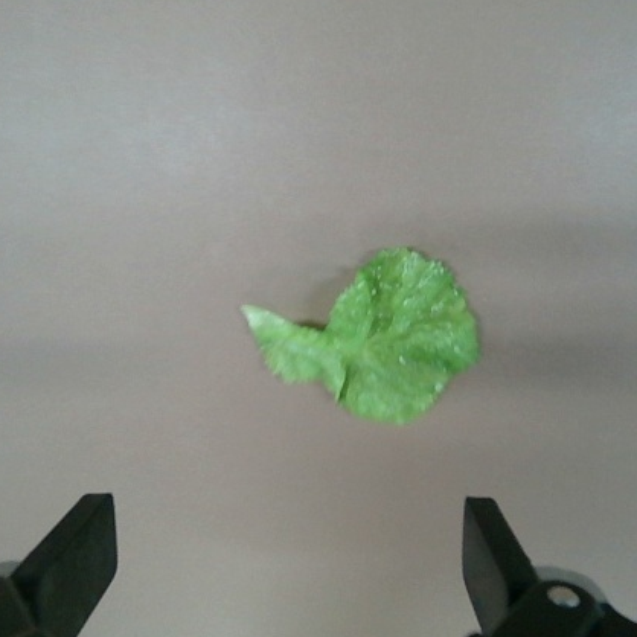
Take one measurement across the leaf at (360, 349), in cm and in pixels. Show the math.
Actual span ≈ 14.4 cm
Opposite edges: (286, 380), (467, 307)
Span in pixels = √((467 − 286)² + (380 − 307)²) = 195 px
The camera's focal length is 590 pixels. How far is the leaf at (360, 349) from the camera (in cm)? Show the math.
Depth = focal length × actual span / span in pixels = 590 × 14.4 / 195 = 43.6 cm
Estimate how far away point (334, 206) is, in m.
0.421
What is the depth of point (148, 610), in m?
0.506
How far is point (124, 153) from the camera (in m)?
0.421
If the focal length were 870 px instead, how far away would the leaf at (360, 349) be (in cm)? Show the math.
Depth = focal length × actual span / span in pixels = 870 × 14.4 / 195 = 64.2 cm
